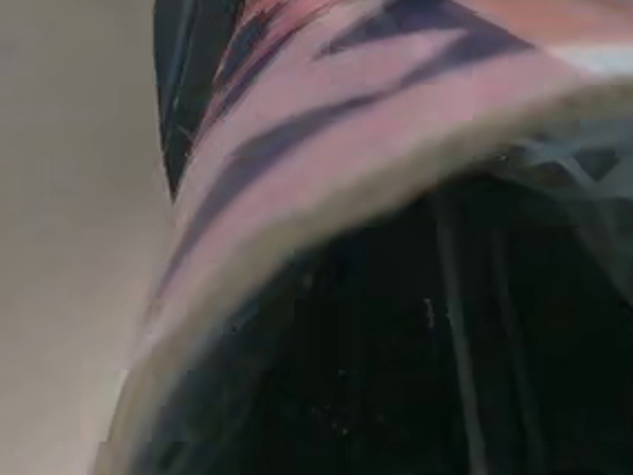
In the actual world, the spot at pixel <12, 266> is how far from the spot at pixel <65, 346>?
about 1.8 centimeters
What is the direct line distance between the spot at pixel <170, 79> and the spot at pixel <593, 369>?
about 8.6 centimeters
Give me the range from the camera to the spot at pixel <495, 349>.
about 6.3 centimeters
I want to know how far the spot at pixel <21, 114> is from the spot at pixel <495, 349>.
about 13.8 centimeters
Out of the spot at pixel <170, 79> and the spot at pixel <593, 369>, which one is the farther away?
the spot at pixel <170, 79>
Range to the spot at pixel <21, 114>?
about 17.7 centimeters
